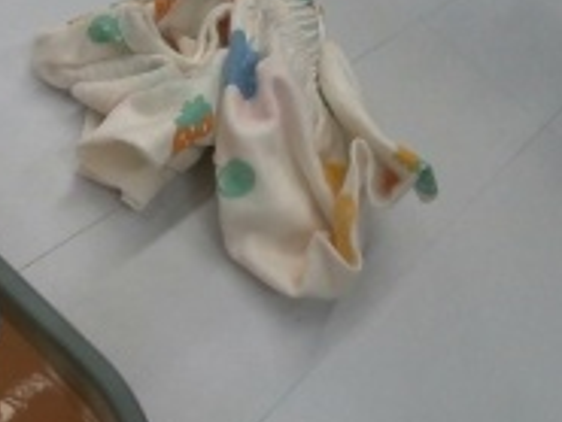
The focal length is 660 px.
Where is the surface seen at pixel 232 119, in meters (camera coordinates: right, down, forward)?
(-0.018, -0.032, 0.240)

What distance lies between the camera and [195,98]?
0.755 ft

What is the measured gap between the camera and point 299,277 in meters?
0.239

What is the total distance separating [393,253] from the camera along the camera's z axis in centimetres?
27.8

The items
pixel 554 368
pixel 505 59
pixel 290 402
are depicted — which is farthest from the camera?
pixel 505 59

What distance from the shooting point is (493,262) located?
296mm

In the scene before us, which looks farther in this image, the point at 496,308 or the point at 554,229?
the point at 554,229

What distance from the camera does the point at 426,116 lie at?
340 millimetres

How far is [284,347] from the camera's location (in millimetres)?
234

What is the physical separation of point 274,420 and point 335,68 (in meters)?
0.142

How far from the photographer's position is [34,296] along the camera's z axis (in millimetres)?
120

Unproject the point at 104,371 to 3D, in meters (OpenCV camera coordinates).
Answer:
(-0.032, 0.029, 0.115)

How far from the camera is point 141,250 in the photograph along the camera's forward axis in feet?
0.777

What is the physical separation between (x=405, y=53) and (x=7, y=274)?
0.287 meters

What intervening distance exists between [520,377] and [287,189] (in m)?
0.123

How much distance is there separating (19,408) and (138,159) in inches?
4.07

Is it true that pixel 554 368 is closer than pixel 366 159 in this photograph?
No

